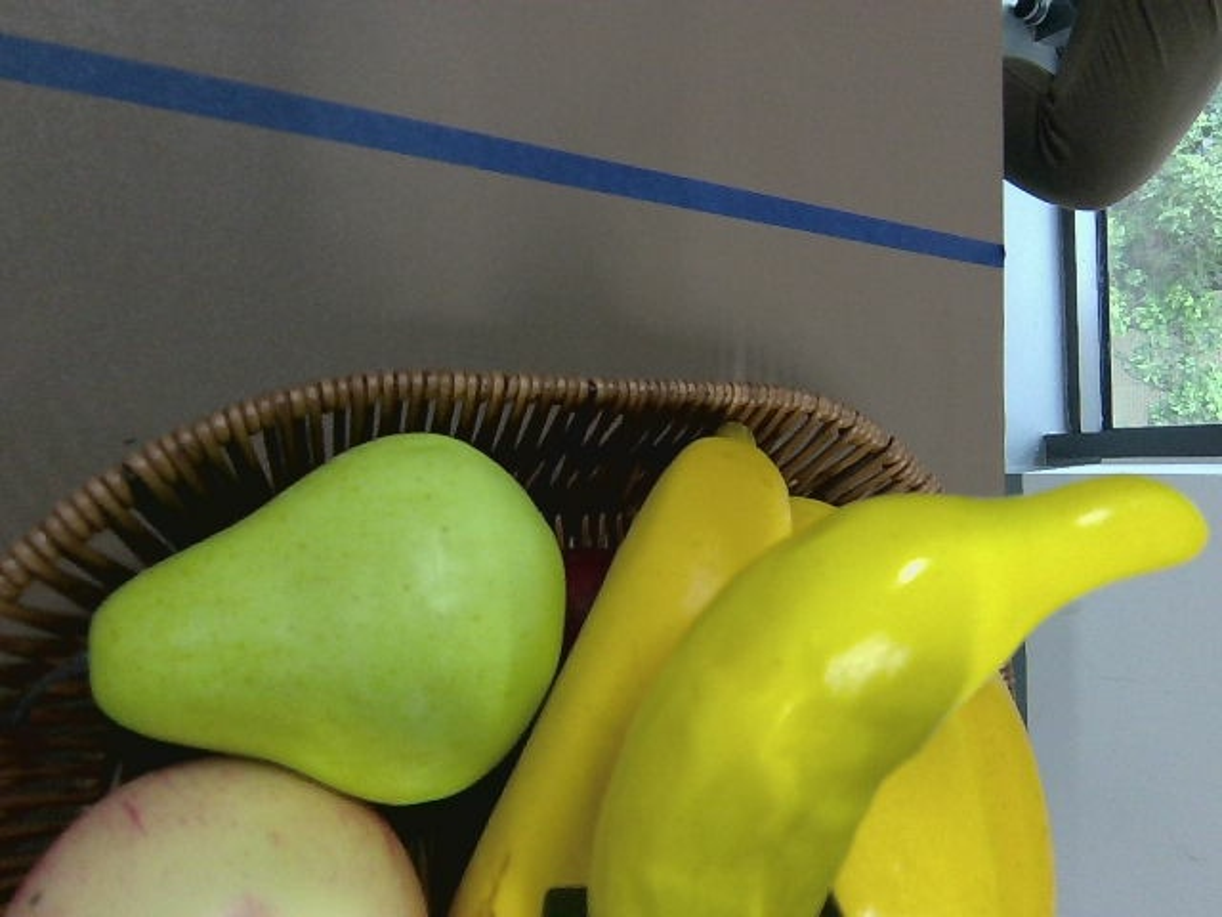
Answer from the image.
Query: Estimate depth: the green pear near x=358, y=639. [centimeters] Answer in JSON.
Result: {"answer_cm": 17.4}
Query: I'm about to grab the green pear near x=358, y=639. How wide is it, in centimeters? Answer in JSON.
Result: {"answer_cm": 8.4}
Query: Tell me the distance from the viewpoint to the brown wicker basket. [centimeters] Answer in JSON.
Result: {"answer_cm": 23.6}
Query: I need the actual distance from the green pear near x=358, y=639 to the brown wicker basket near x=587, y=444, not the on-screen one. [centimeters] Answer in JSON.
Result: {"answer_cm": 8.6}
